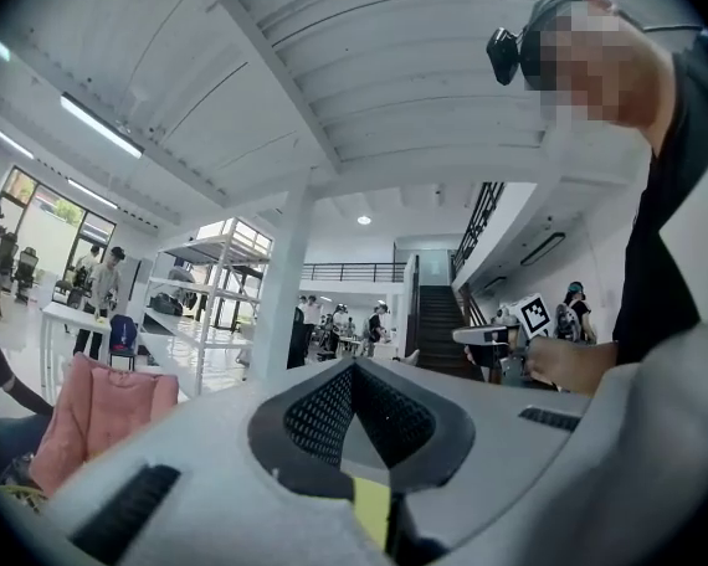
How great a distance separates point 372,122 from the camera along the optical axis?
124.0 cm

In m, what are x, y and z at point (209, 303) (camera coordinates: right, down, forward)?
(-1.044, 0.166, 1.164)

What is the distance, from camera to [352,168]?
1655 millimetres

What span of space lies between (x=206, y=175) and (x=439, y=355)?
5141 mm

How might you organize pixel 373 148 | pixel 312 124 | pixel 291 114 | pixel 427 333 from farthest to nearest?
pixel 427 333
pixel 373 148
pixel 312 124
pixel 291 114

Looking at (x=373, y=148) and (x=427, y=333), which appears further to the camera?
(x=427, y=333)

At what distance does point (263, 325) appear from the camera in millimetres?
1482

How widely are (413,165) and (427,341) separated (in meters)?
3.843

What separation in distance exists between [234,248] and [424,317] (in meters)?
4.903

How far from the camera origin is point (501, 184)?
2.224 metres

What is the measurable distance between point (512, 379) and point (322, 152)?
1.832 meters

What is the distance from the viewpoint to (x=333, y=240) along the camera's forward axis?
8.050 m

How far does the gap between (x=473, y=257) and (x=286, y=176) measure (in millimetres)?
4008

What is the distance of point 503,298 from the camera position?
4.698 meters

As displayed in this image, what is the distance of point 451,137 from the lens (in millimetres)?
1247

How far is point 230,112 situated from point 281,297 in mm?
1764

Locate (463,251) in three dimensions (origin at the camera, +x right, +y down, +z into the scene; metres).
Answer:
(3.431, -0.945, 5.311)

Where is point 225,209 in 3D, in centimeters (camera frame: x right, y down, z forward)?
(-190.7, -106.5, 232.0)

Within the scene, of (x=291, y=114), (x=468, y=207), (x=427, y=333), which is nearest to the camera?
(x=291, y=114)

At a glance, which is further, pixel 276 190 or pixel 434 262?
pixel 434 262

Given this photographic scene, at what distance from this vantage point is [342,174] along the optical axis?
5.488 ft

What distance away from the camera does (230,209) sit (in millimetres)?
2287

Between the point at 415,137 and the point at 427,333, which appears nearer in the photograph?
the point at 415,137
